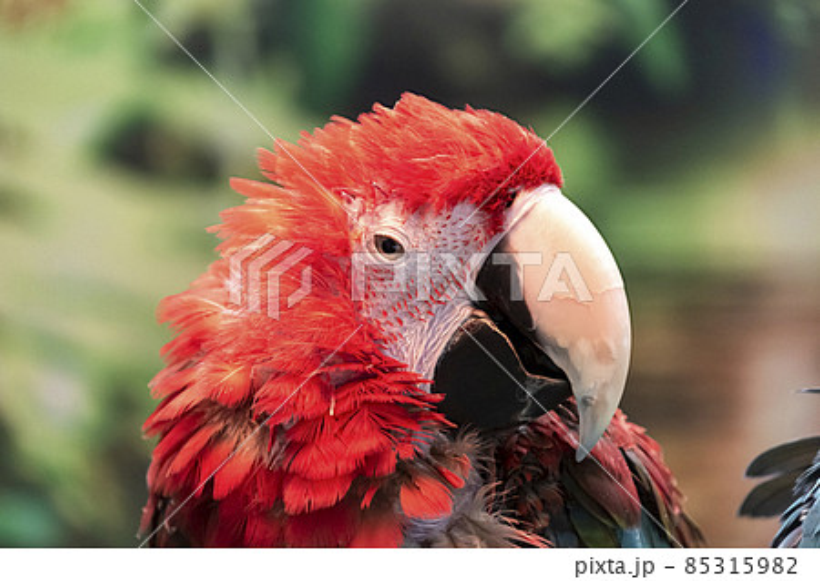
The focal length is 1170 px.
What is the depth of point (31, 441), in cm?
47.9
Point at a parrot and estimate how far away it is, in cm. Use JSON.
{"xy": [403, 356], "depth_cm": 39.8}
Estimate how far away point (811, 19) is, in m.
0.47
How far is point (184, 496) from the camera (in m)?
0.40
